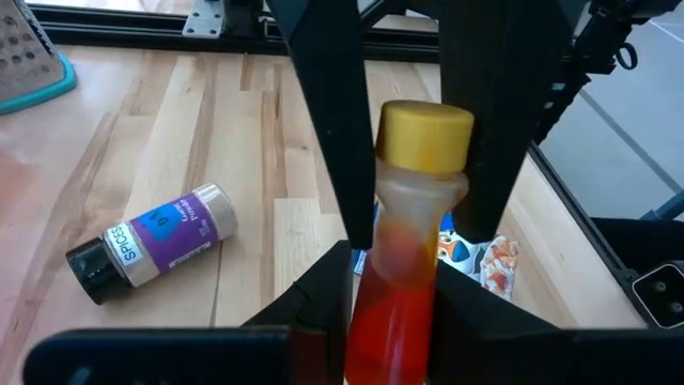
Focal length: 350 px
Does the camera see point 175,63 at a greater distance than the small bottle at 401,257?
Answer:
yes
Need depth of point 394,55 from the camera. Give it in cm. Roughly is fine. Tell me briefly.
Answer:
The depth of point 394,55 is 54 cm.
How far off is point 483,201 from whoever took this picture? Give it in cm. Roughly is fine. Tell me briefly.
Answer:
The depth of point 483,201 is 6 cm.
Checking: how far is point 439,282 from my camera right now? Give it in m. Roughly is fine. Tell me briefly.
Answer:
The distance from the camera to point 439,282 is 0.08 m.
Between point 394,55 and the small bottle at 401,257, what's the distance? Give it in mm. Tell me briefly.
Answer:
As the crow flies, point 394,55 to the small bottle at 401,257 is 537 mm.
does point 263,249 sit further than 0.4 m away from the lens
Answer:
no
